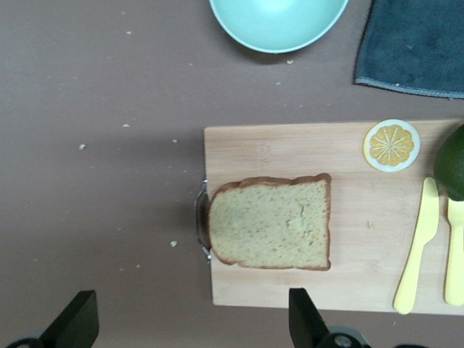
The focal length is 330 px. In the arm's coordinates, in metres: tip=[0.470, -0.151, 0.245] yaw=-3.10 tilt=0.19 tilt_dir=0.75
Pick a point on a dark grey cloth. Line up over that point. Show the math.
Dark grey cloth: at (421, 43)
Going straight down, the gripper lands at: (233, 178)
Gap right in the picture ~ 0.195 m
Gap up in the picture ~ 0.149 m
Picture right, in the arm's axes = (cos(yaw), sin(yaw)) = (cos(-3.10), sin(-3.10)) = (-0.999, -0.042)
Picture up, in the arm's axes = (-sin(yaw), cos(yaw)) = (0.042, -0.999)
Move = gap right * picture right + gap up * picture up = 0.195 * (-0.999, -0.042) + 0.149 * (0.042, -0.999) = (-0.189, -0.157) m
Target = tip + move = (0.470, -0.151) + (-0.189, -0.157) = (0.281, -0.308) m
Length of the move = sqrt((-0.189)**2 + (-0.157)**2) = 0.246 m
Lined up before the move (within 0.02 m)? 0.246 >= 0.02, so no
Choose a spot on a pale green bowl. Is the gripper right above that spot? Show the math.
Pale green bowl: at (274, 12)
Going straight down, the gripper lands at: (233, 178)
Gap right in the picture ~ 0.043 m
Gap up in the picture ~ 0.182 m
Picture right, in the arm's axes = (cos(yaw), sin(yaw)) = (cos(-3.10), sin(-3.10)) = (-0.999, -0.042)
Picture up, in the arm's axes = (-sin(yaw), cos(yaw)) = (0.042, -0.999)
Move = gap right * picture right + gap up * picture up = 0.043 * (-0.999, -0.042) + 0.182 * (0.042, -0.999) = (-0.035, -0.184) m
Target = tip + move = (0.470, -0.151) + (-0.035, -0.184) = (0.435, -0.335) m
Length of the move = sqrt((-0.035)**2 + (-0.184)**2) = 0.187 m
Lined up (within 0.02 m)? 0.187 >= 0.02, so no
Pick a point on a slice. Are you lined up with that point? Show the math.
Slice: at (268, 222)
Going straight down, the gripper lands at: (233, 178)
Gap right in the picture ~ 0.043 m
Gap up in the picture ~ -0.048 m
Picture right, in the arm's axes = (cos(yaw), sin(yaw)) = (cos(-3.10), sin(-3.10)) = (-0.999, -0.042)
Picture up, in the arm's axes = (-sin(yaw), cos(yaw)) = (0.042, -0.999)
Move = gap right * picture right + gap up * picture up = 0.043 * (-0.999, -0.042) + (-0.048) * (0.042, -0.999) = (-0.045, 0.046) m
Target = tip + move = (0.470, -0.151) + (-0.045, 0.046) = (0.425, -0.105) m
Length of the move = sqrt((-0.045)**2 + 0.046**2) = 0.064 m
Lined up (within 0.02 m)? 0.064 >= 0.02, so no
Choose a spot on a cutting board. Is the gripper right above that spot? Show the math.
Cutting board: at (375, 203)
Going straight down, the gripper lands at: (233, 178)
Gap right in the picture ~ 0.166 m
Gap up in the picture ~ -0.026 m
Picture right, in the arm's axes = (cos(yaw), sin(yaw)) = (cos(-3.10), sin(-3.10)) = (-0.999, -0.042)
Picture up, in the arm's axes = (-sin(yaw), cos(yaw)) = (0.042, -0.999)
Move = gap right * picture right + gap up * picture up = 0.166 * (-0.999, -0.042) + (-0.026) * (0.042, -0.999) = (-0.167, 0.019) m
Target = tip + move = (0.470, -0.151) + (-0.167, 0.019) = (0.303, -0.132) m
Length of the move = sqrt((-0.167)**2 + 0.019**2) = 0.168 m
Lined up (within 0.02 m)? 0.168 >= 0.02, so no
